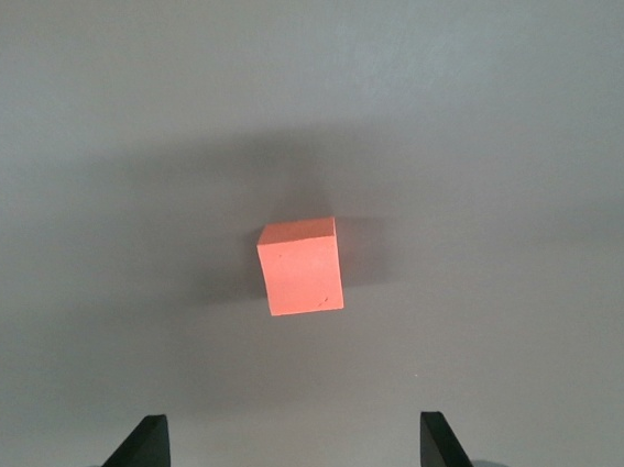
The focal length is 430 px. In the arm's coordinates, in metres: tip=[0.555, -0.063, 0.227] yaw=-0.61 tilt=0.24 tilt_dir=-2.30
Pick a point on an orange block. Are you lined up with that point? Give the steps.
Orange block: pixel (299, 267)
Spot straight below the gripper: (312, 264)
Gap right in the image ≈ -0.010 m
Gap up in the image ≈ -0.002 m
Image right, in the arm's axes = (cos(yaw), sin(yaw)) = (cos(-0.61), sin(-0.61)) = (0.820, -0.573)
Image up, in the arm's axes = (-sin(yaw), cos(yaw)) = (0.573, 0.820)
Move = gap right * image right + gap up * image up = -0.010 * (0.820, -0.573) + (-0.002) * (0.573, 0.820) = (-0.009, 0.004) m
Target = tip + move = (0.555, -0.063) + (-0.009, 0.004) = (0.546, -0.059) m
Distance to move = sqrt((-0.009)^2 + 0.004^2) = 0.010 m
Lined up (within 0.02 m)? 0.010 < 0.02, so yes
